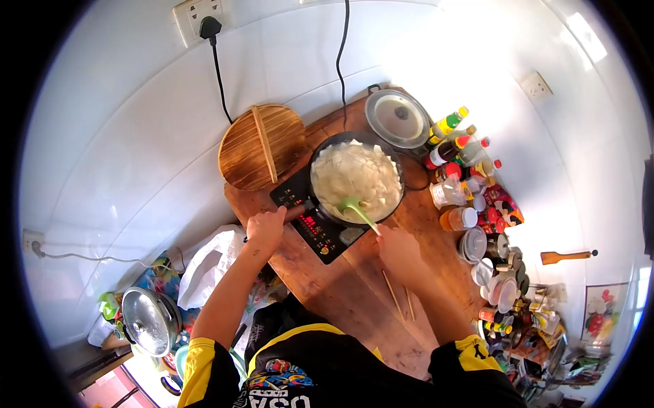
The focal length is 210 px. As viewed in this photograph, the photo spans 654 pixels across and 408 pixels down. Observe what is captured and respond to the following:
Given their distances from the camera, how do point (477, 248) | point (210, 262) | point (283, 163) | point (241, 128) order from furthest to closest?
point (210, 262) > point (477, 248) > point (283, 163) > point (241, 128)

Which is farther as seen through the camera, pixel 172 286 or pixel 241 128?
pixel 172 286

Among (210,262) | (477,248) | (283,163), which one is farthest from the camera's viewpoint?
(210,262)

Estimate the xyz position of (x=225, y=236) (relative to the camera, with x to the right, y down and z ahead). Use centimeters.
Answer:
(-40.3, 10.1, 66.1)

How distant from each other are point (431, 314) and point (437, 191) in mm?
534

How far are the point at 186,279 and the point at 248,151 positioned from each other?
0.571m

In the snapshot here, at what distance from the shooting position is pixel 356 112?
31.38 inches

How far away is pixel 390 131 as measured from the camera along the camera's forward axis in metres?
0.703

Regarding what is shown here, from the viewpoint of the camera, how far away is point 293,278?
2.158 ft

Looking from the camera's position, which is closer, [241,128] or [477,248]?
[241,128]

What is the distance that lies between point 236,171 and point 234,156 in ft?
0.170

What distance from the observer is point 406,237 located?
0.382 m

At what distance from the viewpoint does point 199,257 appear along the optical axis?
63.3 cm

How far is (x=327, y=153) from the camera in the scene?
0.658 meters

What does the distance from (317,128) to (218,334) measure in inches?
28.21

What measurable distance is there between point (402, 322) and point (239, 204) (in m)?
0.734

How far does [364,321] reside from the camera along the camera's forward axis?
0.677 metres

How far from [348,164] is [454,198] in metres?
0.413

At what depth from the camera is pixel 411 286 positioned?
341mm

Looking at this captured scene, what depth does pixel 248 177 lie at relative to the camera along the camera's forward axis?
1.929 ft

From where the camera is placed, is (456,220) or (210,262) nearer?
(456,220)

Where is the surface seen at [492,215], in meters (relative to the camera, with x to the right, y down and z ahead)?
(0.612, 0.027, 0.680)

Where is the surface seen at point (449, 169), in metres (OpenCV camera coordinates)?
(0.405, -0.142, 0.686)
